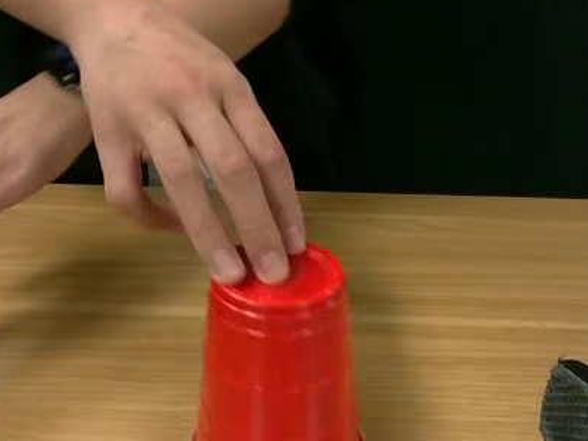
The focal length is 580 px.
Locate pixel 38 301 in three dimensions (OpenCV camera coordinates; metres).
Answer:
(-0.199, 0.063, 0.445)

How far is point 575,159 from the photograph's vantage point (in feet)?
3.061

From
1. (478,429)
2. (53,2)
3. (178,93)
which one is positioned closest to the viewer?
(178,93)

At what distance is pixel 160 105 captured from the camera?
0.273 m

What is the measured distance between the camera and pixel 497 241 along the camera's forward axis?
55.1cm

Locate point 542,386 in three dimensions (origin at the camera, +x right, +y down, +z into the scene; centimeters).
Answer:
(15.4, 10.3, 37.7)

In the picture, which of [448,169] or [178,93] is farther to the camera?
[448,169]

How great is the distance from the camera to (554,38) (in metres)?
0.834

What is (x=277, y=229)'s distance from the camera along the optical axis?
28.3 cm

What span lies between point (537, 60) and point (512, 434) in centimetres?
65.7

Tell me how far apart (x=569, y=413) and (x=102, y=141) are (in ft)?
0.829

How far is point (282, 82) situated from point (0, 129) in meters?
0.388

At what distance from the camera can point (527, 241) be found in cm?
55.2

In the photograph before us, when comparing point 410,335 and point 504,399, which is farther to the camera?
point 410,335

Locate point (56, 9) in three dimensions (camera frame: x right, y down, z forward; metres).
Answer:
(-0.135, -0.120, 0.314)

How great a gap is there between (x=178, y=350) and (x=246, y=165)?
0.186m

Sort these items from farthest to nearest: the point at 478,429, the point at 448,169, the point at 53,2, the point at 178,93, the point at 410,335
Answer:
1. the point at 448,169
2. the point at 410,335
3. the point at 478,429
4. the point at 53,2
5. the point at 178,93

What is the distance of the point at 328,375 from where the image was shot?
275 mm

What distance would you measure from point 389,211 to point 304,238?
32.4 centimetres

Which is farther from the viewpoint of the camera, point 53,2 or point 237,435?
point 53,2

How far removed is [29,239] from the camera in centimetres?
53.2

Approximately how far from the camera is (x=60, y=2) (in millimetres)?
311

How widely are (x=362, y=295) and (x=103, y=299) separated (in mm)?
202
